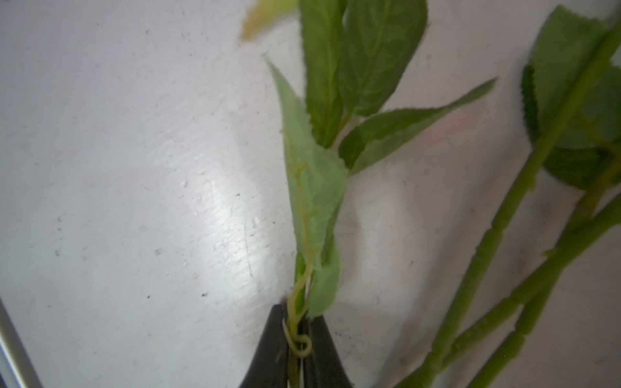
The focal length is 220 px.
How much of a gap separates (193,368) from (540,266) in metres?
0.156

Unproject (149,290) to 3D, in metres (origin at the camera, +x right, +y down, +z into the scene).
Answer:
(-0.071, 0.043, 0.103)

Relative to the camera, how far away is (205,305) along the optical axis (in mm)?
101

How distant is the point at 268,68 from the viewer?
0.095 meters

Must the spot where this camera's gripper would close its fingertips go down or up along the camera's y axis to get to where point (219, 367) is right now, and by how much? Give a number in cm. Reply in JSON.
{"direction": "down", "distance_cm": 2.6}

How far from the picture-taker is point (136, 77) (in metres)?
0.099

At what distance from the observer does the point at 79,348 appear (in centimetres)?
10.6

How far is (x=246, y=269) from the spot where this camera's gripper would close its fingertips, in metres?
0.031

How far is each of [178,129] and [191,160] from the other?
0.014 m

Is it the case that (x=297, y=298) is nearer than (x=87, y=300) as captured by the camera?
Yes

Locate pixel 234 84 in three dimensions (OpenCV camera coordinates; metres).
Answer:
(-0.029, -0.045, 0.096)

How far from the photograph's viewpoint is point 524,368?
0.308 ft

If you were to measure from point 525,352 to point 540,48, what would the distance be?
0.116 metres

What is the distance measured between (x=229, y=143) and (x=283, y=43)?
0.153 ft

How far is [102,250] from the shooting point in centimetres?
10.3

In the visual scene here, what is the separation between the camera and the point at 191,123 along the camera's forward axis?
0.322 feet

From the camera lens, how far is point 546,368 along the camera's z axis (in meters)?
0.093

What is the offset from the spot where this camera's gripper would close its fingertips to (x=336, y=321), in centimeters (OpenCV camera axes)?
(1.6, 0.3, 0.3)

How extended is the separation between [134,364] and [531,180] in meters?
0.191

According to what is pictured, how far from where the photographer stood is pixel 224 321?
0.332ft

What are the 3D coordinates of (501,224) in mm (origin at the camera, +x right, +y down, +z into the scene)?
(82, 12, 88)

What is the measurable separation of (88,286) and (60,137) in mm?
68

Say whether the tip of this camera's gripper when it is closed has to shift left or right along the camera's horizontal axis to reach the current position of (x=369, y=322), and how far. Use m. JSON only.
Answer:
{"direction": "right", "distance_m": 0.031}
